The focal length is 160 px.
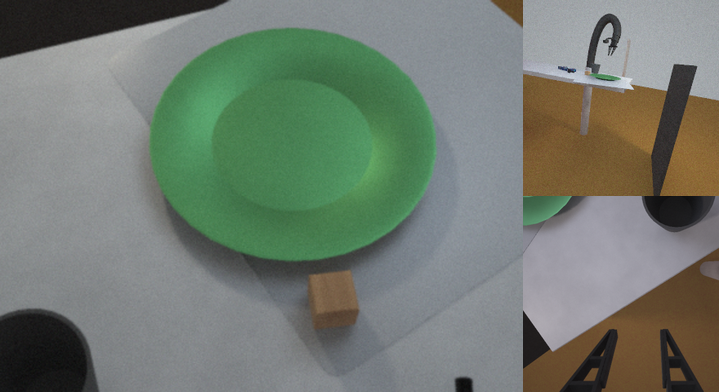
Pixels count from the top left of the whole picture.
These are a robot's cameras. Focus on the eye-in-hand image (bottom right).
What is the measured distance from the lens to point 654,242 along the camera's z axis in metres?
0.250

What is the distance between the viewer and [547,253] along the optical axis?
0.312 m

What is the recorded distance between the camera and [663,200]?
0.226m

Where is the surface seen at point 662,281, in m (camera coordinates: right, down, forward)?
(0.073, -0.023, 0.258)

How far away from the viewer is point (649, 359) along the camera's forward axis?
3.680 ft

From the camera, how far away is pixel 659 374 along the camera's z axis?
3.683ft

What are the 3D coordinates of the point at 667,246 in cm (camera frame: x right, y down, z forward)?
(7.8, -8.0, 24.5)

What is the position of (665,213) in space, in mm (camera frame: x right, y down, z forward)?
(73, -129, 232)

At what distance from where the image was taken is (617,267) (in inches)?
10.94

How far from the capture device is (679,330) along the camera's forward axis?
1.018 meters

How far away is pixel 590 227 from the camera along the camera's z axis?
279mm

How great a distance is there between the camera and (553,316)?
1.098 ft
